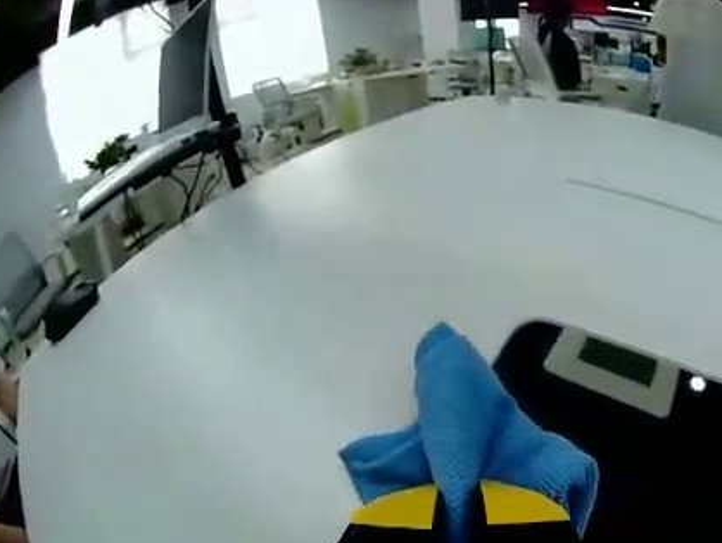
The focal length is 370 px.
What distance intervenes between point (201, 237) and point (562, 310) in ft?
1.303

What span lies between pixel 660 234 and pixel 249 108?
5.078 meters

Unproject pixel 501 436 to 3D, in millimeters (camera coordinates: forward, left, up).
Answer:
(108, -47, -56)

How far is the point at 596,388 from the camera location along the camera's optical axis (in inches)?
5.18

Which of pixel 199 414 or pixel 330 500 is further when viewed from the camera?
pixel 199 414

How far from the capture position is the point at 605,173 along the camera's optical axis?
0.340 meters

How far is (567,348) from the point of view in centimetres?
15.5

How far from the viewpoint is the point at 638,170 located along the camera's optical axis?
34.3 centimetres

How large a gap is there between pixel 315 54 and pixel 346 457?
18.790 feet

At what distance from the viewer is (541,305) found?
0.192 metres

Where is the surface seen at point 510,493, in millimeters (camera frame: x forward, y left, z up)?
(80, -39, -61)

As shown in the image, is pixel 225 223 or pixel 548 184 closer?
pixel 548 184

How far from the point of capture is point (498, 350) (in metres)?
0.173

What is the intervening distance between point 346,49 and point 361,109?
232.2cm

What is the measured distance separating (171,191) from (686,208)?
3552 millimetres

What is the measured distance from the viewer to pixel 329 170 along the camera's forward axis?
1.660ft

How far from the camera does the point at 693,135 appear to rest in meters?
0.500

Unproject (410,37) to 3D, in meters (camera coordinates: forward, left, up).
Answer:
(5.519, -0.609, 4.218)

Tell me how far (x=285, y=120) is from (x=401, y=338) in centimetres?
405.9

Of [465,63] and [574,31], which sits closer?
[574,31]

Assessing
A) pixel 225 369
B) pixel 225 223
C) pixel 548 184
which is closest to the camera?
pixel 225 369

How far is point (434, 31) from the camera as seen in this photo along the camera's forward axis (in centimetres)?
500.5

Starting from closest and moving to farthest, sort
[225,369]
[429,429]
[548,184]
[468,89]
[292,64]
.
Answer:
[429,429], [225,369], [548,184], [468,89], [292,64]
